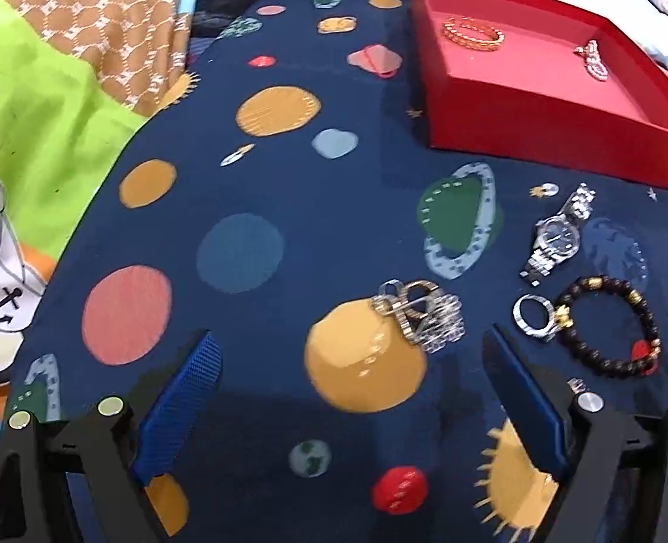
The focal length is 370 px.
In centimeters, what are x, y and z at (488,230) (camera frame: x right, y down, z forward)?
(7.7, -1.9, 17.2)

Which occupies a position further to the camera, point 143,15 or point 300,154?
point 143,15

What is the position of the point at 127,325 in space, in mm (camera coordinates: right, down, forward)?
(-92, 27, 145)

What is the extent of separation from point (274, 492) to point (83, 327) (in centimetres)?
11.2

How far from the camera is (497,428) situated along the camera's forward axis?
12.7cm

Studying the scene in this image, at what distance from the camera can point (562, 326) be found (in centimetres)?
14.3

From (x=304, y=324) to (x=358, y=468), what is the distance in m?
0.062

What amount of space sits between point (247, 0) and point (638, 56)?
1.509 feet

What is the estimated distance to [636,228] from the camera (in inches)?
6.78

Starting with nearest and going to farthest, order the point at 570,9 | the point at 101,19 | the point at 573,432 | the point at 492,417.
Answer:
the point at 573,432
the point at 492,417
the point at 101,19
the point at 570,9

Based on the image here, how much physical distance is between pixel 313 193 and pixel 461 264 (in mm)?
80

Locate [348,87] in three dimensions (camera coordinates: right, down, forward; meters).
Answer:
(0.009, -0.125, 0.228)

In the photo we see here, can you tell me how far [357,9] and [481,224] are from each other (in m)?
0.283

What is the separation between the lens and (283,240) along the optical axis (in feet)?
0.550

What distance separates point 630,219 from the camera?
17.5cm

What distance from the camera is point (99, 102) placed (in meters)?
0.239

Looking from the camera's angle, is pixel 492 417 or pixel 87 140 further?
pixel 87 140

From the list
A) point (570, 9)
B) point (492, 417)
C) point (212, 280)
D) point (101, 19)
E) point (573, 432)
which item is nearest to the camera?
point (573, 432)

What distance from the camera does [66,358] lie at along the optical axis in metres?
0.134

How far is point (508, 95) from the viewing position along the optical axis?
6.04 inches

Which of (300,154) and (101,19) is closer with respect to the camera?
(300,154)

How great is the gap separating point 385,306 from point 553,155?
14.1cm

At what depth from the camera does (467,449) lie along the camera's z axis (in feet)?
0.405
